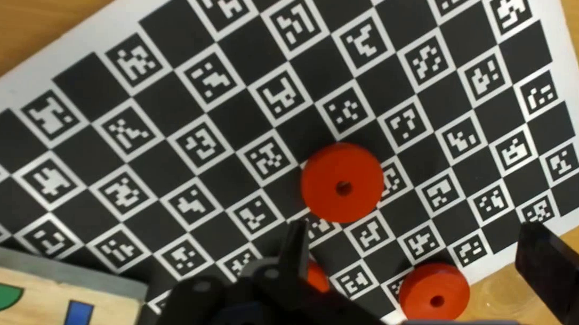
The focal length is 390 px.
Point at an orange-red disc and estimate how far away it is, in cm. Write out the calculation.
Location: (342, 180)
Endpoints: (301, 182), (383, 182)
Apparent span = 383 - 301 = 82 px
Physical span ≈ 3.6 cm
Distance from the camera = focal length × physical span / apparent span = 390 × 3.6 / 82 = 17.1 cm
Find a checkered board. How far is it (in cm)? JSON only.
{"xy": [171, 111], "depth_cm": 15.9}
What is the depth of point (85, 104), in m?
0.154
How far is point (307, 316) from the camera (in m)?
0.089
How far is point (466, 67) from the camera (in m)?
0.169
